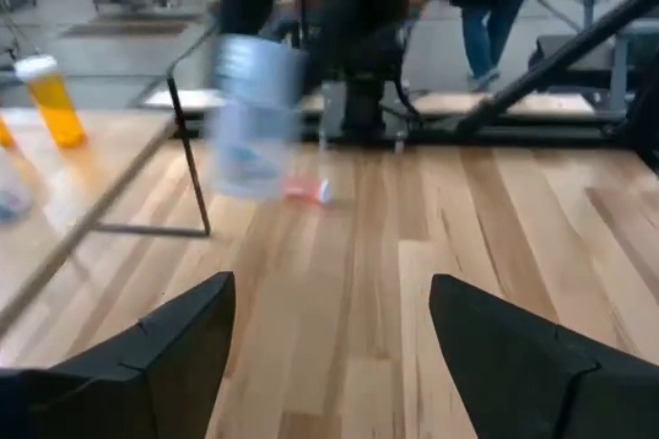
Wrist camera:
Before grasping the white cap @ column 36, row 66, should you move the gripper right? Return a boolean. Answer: False
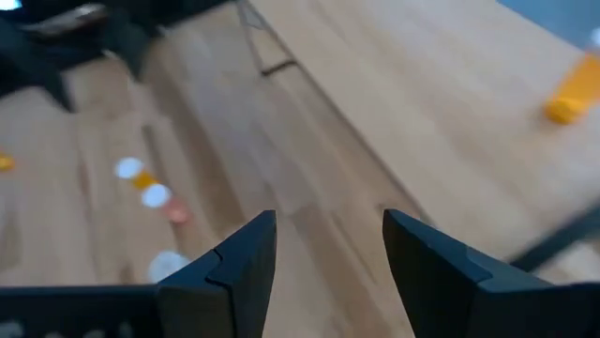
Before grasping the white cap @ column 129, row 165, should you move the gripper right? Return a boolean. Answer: False
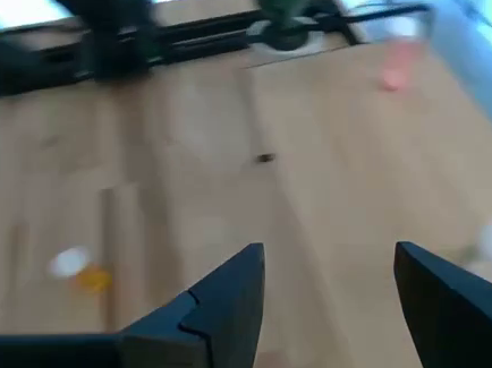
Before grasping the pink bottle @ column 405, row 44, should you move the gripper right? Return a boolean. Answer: True
